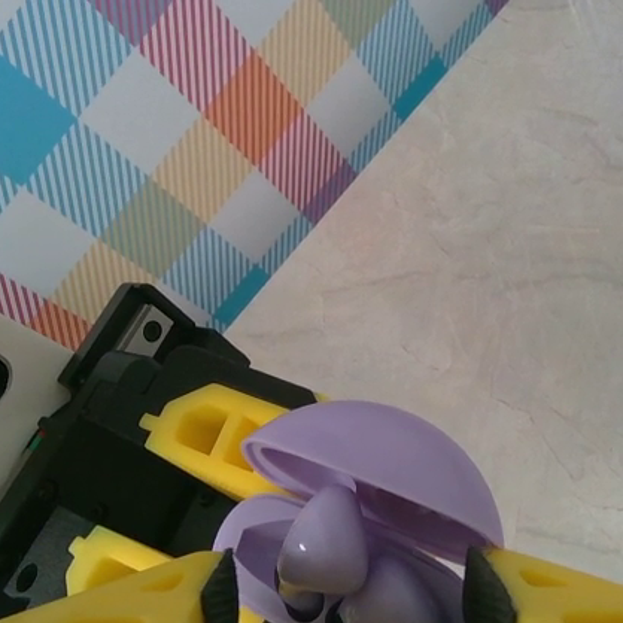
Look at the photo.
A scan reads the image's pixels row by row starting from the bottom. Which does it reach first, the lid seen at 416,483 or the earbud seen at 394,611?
The earbud.
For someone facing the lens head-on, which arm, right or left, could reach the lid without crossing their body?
Left.
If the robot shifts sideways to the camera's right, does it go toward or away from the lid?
Toward.
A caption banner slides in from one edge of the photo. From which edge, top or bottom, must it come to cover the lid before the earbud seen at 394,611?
Top.
